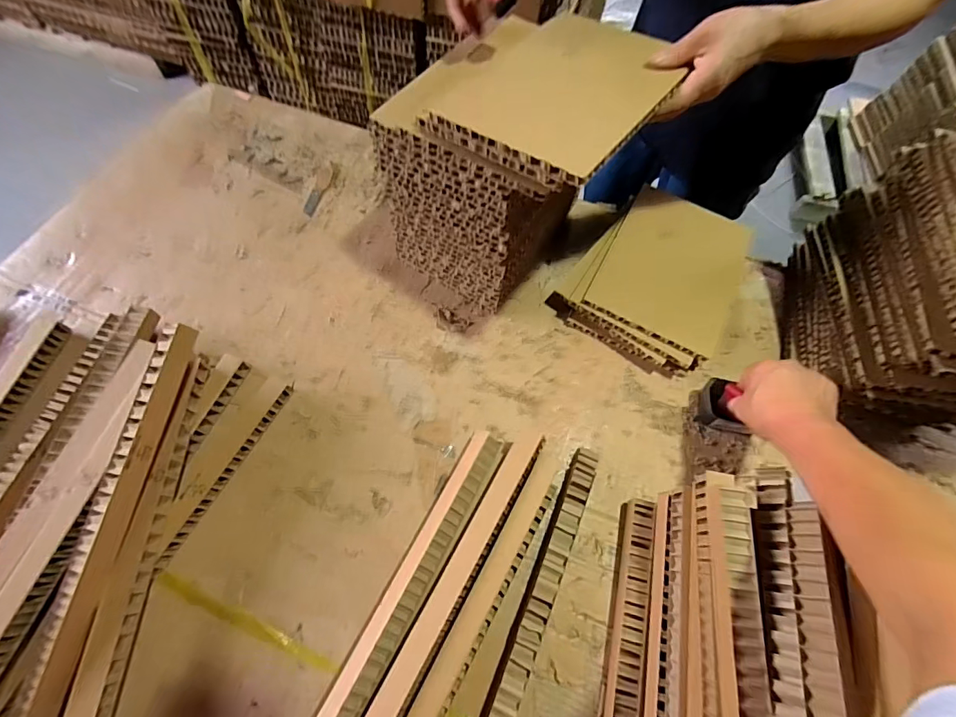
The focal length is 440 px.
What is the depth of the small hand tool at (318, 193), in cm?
73.8
